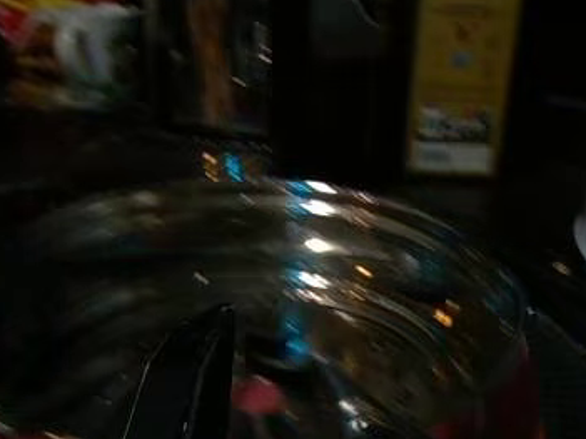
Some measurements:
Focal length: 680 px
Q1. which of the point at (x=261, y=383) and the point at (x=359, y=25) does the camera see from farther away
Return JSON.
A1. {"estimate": "point at (x=359, y=25)"}

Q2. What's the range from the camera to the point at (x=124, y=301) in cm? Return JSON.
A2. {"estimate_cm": 24.7}

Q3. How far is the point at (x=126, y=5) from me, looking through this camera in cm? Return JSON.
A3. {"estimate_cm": 68.3}

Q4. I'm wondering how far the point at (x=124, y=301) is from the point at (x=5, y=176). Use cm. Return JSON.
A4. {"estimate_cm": 20.6}

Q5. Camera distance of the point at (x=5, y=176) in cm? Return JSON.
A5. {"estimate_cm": 41.1}

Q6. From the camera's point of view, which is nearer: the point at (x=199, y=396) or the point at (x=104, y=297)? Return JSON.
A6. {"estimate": "point at (x=199, y=396)"}

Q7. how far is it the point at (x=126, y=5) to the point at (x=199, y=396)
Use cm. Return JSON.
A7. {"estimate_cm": 66.1}

